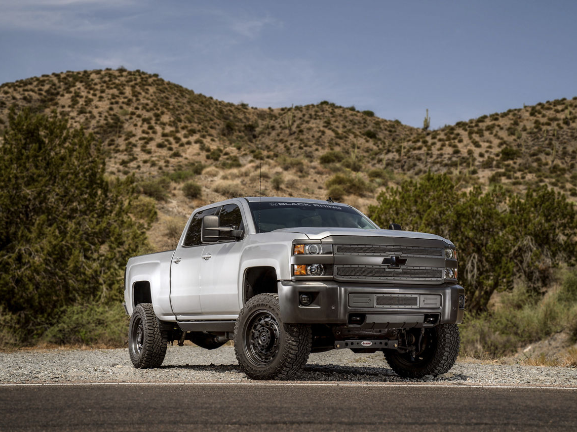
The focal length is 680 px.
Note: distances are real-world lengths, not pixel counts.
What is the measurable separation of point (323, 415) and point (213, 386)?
2127mm

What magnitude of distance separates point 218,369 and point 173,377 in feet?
4.81

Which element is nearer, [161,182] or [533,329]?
[533,329]

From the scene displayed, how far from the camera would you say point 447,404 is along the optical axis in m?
5.90

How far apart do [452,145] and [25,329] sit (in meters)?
48.0

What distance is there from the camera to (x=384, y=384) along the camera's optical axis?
7.45m

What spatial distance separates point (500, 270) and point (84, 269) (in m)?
13.8

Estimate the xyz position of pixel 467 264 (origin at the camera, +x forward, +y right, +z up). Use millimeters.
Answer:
(24303, 6453, -1741)

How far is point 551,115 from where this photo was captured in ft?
208

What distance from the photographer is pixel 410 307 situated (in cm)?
763

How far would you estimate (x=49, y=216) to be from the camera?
795 inches

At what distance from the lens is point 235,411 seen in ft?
17.9

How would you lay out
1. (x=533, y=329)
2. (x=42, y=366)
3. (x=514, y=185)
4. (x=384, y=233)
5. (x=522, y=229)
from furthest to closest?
(x=514, y=185) > (x=522, y=229) > (x=533, y=329) > (x=42, y=366) > (x=384, y=233)

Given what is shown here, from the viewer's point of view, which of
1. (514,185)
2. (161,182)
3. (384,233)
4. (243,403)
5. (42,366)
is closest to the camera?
(243,403)

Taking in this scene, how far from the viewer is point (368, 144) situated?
7239 centimetres

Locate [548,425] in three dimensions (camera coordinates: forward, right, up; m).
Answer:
(5.01, 1.94, -1.56)

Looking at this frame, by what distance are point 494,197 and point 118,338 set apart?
16.2 meters

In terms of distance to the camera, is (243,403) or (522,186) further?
(522,186)

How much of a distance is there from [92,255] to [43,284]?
186 centimetres

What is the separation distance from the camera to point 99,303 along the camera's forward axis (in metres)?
19.6

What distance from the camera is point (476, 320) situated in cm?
2055

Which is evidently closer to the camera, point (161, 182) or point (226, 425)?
point (226, 425)

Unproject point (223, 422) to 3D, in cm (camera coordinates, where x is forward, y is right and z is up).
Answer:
(504, -48, -153)
